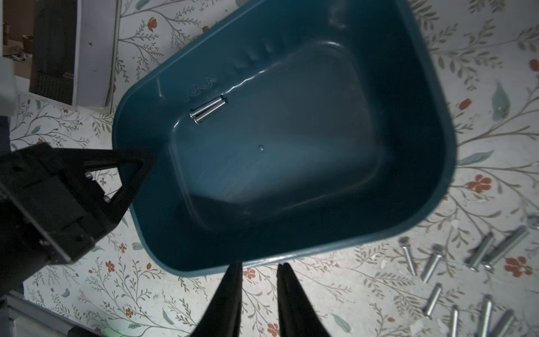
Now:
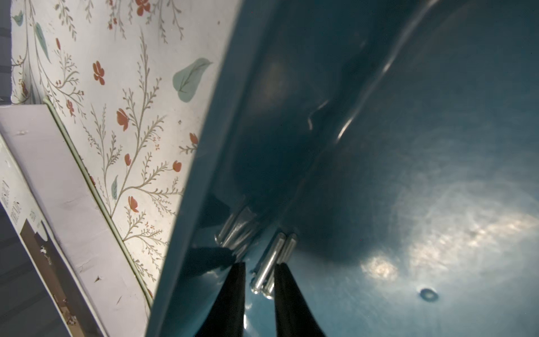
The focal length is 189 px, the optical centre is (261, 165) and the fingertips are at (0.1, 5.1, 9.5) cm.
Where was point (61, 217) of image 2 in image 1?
out of view
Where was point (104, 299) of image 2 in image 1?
[86, 59]
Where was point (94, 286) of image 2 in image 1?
[85, 45]
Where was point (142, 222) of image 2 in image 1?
[149, 39]
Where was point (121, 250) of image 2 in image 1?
[113, 44]
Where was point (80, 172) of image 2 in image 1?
out of view
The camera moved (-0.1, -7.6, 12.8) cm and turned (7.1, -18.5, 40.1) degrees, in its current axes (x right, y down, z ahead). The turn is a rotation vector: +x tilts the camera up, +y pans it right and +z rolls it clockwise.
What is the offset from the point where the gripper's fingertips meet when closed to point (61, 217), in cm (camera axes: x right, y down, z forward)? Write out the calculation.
Same point in image 1: out of view, so can't triangulate
Estimated depth ~ 19.5 cm
Right of the camera ~ -20.6 cm
Down from the camera ~ 5.1 cm
Offset = (right, down, depth) - fingertips = (-20.6, 5.1, 19.5) - (0.1, 5.1, 9.5) = (-20.7, 0.0, 10.0) cm
If I closed now, would that point be between the fingertips? no
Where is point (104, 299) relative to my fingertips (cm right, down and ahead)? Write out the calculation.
Same point in image 1: (86, 59)
Lens distortion: small, but non-square pixels can throw off triangulation
Estimated depth ~ 19.4 cm
Right of the camera ~ -16.2 cm
Down from the camera ~ 12.9 cm
Offset = (right, down, depth) - fingertips = (-16.2, 12.9, 19.4) - (0.1, 5.1, 9.5) = (-16.3, 7.8, 9.9) cm
If I closed now, would that point be between the fingertips? no
